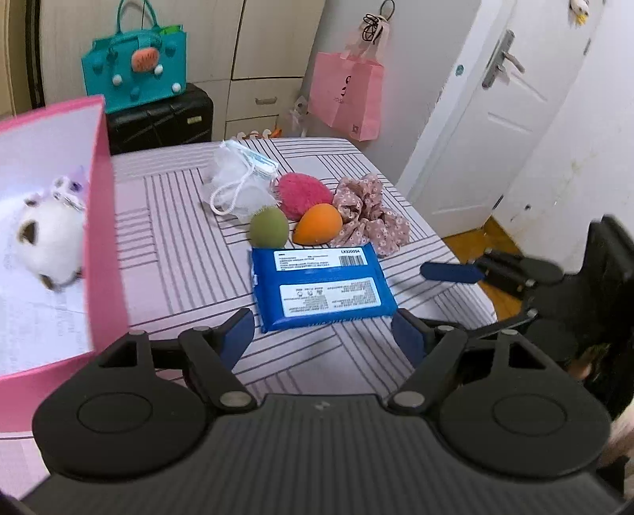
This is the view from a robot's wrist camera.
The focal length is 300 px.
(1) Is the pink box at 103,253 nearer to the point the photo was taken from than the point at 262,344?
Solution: yes
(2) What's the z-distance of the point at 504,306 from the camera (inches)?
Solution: It's 49.2 in away.
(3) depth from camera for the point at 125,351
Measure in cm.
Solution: 7.7 cm from the camera.
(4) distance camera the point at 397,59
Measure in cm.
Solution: It's roughly 77.5 cm from the lens.
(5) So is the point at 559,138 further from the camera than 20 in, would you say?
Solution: yes
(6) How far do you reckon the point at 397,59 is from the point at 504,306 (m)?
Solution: My estimate is 1.217 m.
